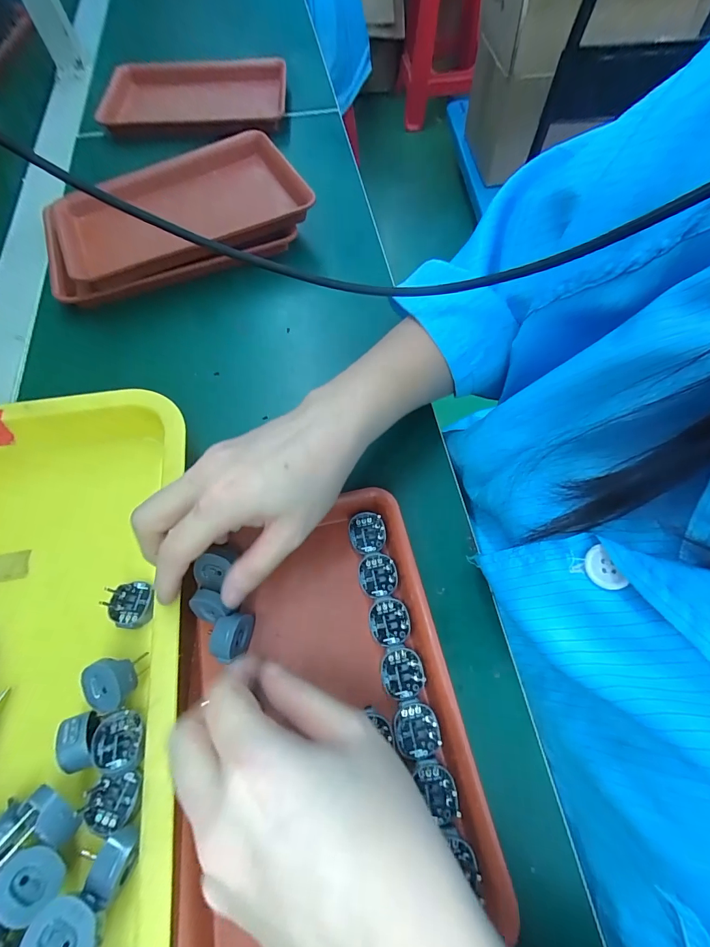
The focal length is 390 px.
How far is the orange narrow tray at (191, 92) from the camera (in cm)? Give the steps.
Endpoints: (100, 100), (286, 94)
Physical span ≈ 27.8 cm
Span in the image = √((286 − 100)² + (100 − 94)²) = 186 px
Depth = focal length × physical span ÷ span in the image = 390 × 27.8 ÷ 186 = 58.3 cm
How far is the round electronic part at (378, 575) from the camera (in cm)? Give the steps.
Endpoints: (378, 553), (378, 598)
Physical span ≈ 3.0 cm
Span in the image = 598 − 553 = 45 px
Depth = focal length × physical span ÷ span in the image = 390 × 3.0 ÷ 45 = 26.0 cm
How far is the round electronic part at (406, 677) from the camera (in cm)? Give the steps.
Endpoints: (402, 646), (402, 701)
Physical span ≈ 3.3 cm
Span in the image = 701 − 646 = 55 px
Depth = focal length × physical span ÷ span in the image = 390 × 3.3 ÷ 55 = 23.4 cm
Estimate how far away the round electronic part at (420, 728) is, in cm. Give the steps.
Endpoints: (417, 702), (417, 762)
Physical span ≈ 3.4 cm
Span in the image = 762 − 702 = 60 px
Depth = focal length × physical span ÷ span in the image = 390 × 3.4 ÷ 60 = 22.1 cm
